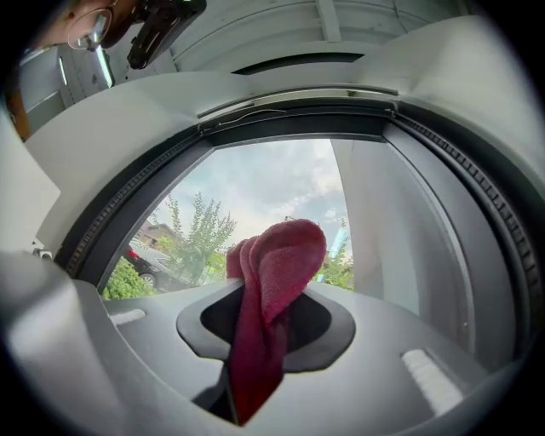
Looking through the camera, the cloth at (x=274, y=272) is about 7.6 cm away.
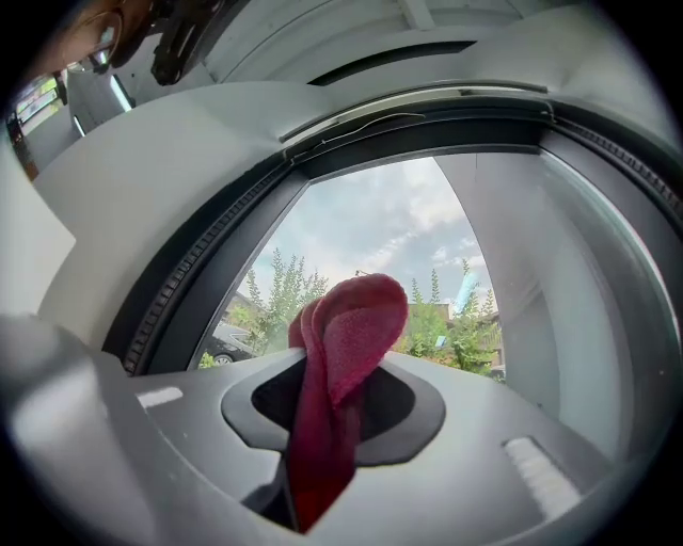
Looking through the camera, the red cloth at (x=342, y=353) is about 7.6 cm away.
